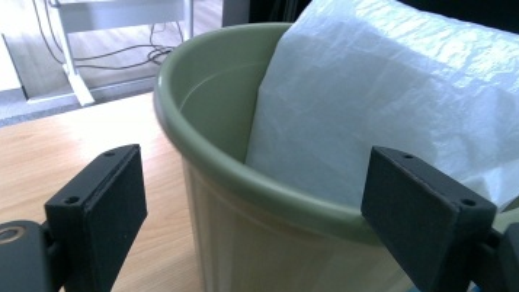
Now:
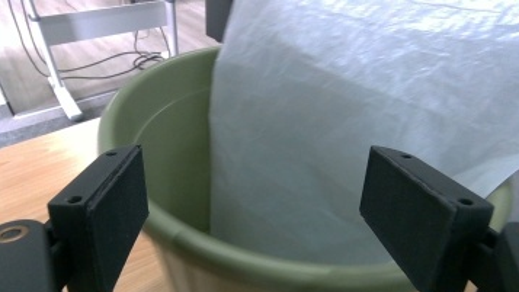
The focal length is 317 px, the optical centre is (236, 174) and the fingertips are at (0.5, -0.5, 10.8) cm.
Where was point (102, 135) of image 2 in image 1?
[160, 90]
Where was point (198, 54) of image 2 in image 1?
[256, 27]
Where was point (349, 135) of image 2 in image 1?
[407, 107]
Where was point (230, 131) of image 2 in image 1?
[280, 103]
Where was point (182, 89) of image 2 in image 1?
[235, 60]
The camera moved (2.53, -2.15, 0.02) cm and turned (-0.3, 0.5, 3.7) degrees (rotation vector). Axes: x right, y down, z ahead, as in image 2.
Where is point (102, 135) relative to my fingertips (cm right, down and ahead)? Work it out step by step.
In image 1: (160, 90)
Lens distortion: small
Without the rotation = (160, 90) rotated by (0.3, -0.5, -3.7) degrees = (152, 93)
Parallax in x = 152 - 102 = 50 px
Pixels from centre = 152 - 236 = -84 px
Depth = (focal length * move right - pixels from centre * move ahead) / parallax = (317 * 2.53 - (-84) * 0.02) / 50 = (802.01 - (-1.68)) / 50 = 803.69 / 50 = 16.1 cm
Right of the camera = (x - centre x) * depth / focal length = (102 - 236) * 16.1 / 317 = -6.8 cm
Down from the camera = (y - centre y) * depth / focal length = (135 - 174) * 16.1 / 317 = -2.0 cm
From the fingertips = (right, down, depth) - fingertips = (-6.8, -2.0, 16.1) - (0.5, -0.5, 10.8) = (-7.3, -1.5, 5.3) cm
Between the fingers? no
